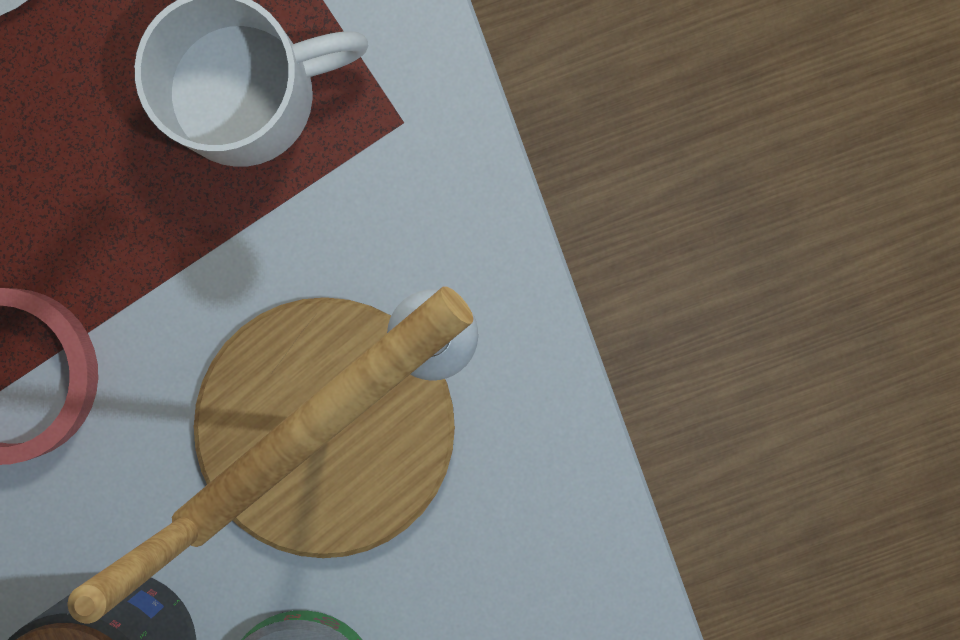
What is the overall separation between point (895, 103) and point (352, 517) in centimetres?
84.5

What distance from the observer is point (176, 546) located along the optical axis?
408mm

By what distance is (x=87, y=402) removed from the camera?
0.831m

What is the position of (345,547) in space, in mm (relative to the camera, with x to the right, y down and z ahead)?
(-73, 123, 832)

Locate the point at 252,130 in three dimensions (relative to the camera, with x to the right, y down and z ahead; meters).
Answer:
(-0.124, -0.104, 0.840)

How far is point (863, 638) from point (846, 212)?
40.7 centimetres

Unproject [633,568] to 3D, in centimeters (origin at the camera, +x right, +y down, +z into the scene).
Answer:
(8.5, 13.7, 84.6)

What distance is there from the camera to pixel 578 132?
1465 mm

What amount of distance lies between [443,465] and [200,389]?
138 mm

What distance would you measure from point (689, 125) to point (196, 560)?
781mm

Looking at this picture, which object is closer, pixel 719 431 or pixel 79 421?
pixel 79 421

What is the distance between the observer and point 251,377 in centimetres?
83.2

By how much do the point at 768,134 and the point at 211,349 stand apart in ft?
2.540

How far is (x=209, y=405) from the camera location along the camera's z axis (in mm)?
832

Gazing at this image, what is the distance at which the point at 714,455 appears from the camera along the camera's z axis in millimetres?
1466

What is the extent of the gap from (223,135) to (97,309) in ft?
0.388

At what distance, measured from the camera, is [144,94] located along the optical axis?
76.3cm

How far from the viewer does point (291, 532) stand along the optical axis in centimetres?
83.2

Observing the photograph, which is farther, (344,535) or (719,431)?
(719,431)

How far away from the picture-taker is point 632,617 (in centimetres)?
84.6
